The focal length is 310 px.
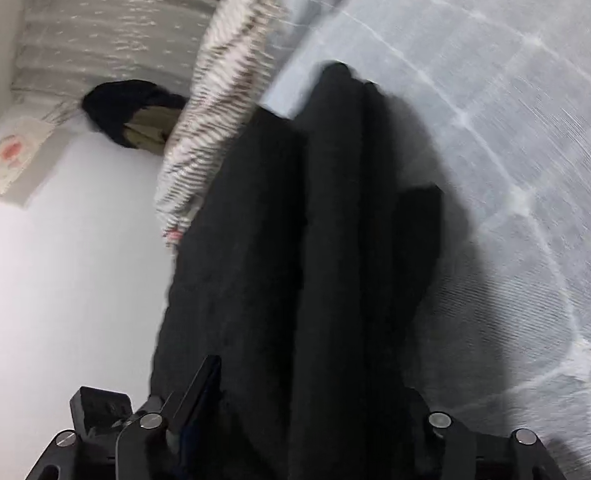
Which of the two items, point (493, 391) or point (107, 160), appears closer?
point (493, 391)

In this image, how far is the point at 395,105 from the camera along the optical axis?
0.218 m

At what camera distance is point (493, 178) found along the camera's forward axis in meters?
0.125

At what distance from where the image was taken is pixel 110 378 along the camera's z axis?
1.248 metres

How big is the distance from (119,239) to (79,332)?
626 mm

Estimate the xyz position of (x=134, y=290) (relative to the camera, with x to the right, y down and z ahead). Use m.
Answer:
(-0.922, 0.265, 1.562)

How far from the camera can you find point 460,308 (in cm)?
12.2

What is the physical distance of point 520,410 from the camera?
78 millimetres

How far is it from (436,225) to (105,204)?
2.084 m

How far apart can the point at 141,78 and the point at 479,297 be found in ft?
8.233

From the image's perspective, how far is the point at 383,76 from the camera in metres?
0.247

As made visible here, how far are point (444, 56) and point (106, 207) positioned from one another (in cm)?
205.5

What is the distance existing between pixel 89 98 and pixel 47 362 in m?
1.930

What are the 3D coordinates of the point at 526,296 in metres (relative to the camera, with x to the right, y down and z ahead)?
(0.091, 0.019, 0.094)

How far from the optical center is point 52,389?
1054mm

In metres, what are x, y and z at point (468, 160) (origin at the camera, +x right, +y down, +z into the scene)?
(0.092, -0.045, 0.142)

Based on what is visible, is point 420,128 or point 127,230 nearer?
point 420,128

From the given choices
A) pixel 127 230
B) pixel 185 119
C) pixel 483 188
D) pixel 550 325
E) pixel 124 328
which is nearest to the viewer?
pixel 550 325

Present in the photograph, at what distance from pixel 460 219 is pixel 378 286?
0.061 metres

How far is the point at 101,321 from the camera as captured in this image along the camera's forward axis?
4.516 ft

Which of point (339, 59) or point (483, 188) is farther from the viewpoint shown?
point (339, 59)

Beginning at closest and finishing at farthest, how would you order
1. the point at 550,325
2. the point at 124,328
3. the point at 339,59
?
1. the point at 550,325
2. the point at 339,59
3. the point at 124,328

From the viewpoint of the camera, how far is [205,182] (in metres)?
0.996
